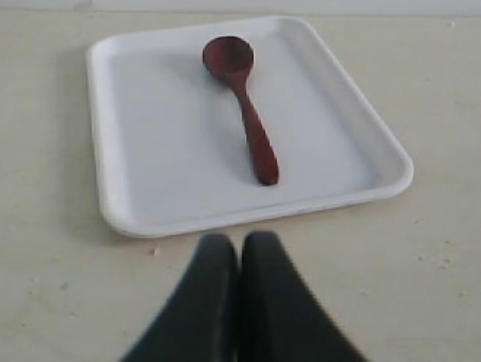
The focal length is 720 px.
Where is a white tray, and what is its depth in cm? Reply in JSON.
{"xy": [169, 143], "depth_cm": 49.6}
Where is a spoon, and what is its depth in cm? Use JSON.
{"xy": [228, 56], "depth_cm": 57.2}
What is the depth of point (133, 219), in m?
0.428
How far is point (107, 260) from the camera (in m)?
0.403
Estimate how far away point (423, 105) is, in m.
0.535
